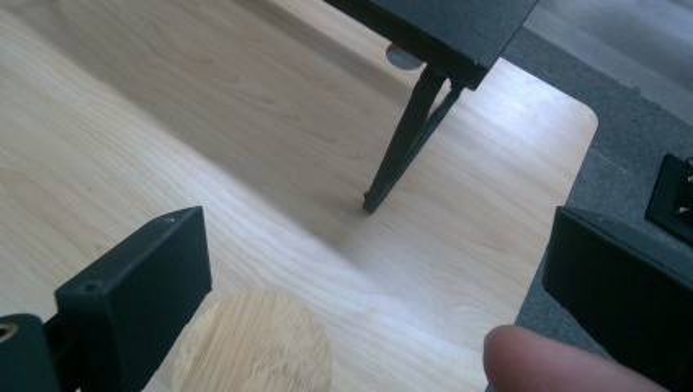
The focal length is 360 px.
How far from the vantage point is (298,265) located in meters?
0.31

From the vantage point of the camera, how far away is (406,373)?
0.29 meters

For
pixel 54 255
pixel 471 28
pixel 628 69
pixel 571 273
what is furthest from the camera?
pixel 628 69

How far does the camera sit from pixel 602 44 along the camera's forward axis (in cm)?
135.6

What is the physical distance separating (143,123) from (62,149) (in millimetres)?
73

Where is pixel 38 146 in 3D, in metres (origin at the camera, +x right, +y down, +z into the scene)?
(-0.287, -0.047, 0.329)

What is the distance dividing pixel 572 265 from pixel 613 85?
5.075 feet

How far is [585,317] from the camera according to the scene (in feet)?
0.26

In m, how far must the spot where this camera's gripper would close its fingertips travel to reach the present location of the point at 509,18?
0.12

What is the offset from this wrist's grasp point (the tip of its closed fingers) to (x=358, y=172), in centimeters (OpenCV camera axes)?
(0.4, -3.0, 24.4)

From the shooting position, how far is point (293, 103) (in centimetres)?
38.0

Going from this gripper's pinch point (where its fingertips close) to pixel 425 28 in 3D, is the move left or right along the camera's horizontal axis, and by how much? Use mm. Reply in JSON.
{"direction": "right", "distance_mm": 26}

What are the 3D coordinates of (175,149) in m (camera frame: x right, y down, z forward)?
(-0.165, -0.045, 0.343)

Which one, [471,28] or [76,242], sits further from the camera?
[76,242]

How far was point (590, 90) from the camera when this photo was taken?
1.24m

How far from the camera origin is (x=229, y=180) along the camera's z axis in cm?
33.7

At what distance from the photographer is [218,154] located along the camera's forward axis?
0.35 meters

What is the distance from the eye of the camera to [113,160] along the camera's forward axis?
33.1 centimetres

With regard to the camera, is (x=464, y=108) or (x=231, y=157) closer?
(x=231, y=157)

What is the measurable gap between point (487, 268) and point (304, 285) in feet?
0.56

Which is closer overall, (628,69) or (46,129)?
(46,129)

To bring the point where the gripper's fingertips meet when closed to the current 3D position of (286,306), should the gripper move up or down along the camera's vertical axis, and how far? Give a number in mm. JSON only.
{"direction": "down", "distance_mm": 42}

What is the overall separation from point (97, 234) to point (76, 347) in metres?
0.30

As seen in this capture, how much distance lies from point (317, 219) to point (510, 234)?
18.9cm

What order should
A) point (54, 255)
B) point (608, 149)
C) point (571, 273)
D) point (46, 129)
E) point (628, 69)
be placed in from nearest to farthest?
point (571, 273), point (54, 255), point (46, 129), point (608, 149), point (628, 69)

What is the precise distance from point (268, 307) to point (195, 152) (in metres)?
0.24

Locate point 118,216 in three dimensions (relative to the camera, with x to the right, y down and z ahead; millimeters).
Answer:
(-201, 18, 311)
